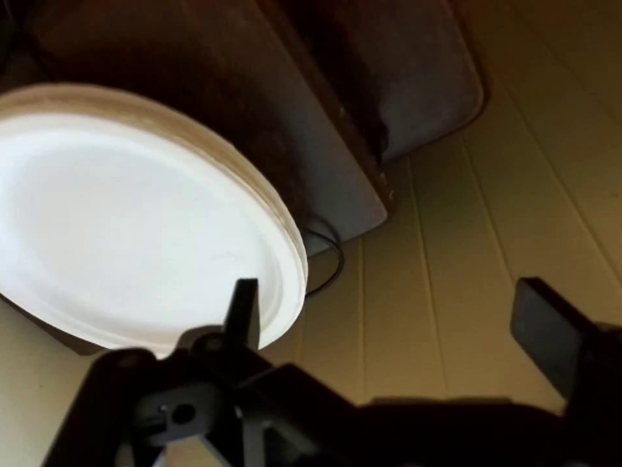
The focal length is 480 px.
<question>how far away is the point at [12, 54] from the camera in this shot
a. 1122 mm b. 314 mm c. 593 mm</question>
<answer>b</answer>
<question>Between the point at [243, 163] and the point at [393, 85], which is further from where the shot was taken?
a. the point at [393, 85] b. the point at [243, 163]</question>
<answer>a</answer>
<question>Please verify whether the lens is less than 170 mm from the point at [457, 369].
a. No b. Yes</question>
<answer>a</answer>
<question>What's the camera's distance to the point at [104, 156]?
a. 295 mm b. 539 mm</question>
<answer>a</answer>
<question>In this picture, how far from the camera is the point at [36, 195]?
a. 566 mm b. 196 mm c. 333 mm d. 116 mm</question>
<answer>c</answer>
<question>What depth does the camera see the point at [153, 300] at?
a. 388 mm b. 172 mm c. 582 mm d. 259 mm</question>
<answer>a</answer>
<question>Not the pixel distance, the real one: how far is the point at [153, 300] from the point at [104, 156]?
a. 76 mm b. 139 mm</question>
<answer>b</answer>
